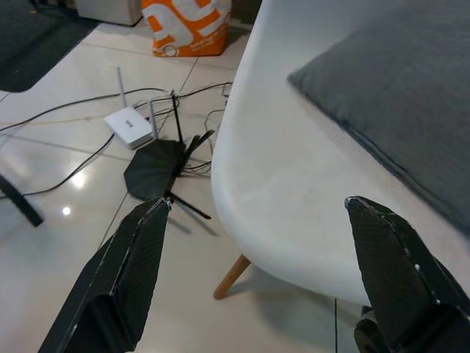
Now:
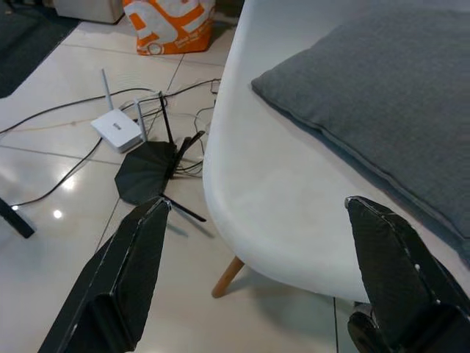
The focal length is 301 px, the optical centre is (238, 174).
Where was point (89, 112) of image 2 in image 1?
[103, 108]
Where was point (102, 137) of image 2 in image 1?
[114, 133]
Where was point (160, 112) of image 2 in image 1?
[172, 111]
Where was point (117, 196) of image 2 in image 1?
[125, 191]
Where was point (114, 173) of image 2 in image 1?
[123, 168]
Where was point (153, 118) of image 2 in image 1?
[165, 117]
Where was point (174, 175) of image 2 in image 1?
[182, 173]
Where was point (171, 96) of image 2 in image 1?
[183, 97]
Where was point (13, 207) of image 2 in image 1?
[25, 196]
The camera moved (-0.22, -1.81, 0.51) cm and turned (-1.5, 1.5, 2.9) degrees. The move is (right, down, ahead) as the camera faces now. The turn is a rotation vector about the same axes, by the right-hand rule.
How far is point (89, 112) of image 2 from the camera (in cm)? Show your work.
In image 1: (103, 108)
Lens distortion: small
Without the rotation = (103, 108) rotated by (1.5, -1.5, -2.9) degrees = (89, 106)
Shift in y = 106 − 112 = -6 px, too small to triangulate
Depth by eye ≈ 95.0 cm
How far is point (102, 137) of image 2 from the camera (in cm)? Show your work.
In image 1: (114, 133)
Lens distortion: small
Without the rotation = (114, 133) rotated by (1.5, -1.5, -2.9) degrees = (102, 131)
Shift in y = 131 − 137 = -6 px, too small to triangulate
Depth by eye ≈ 88.9 cm
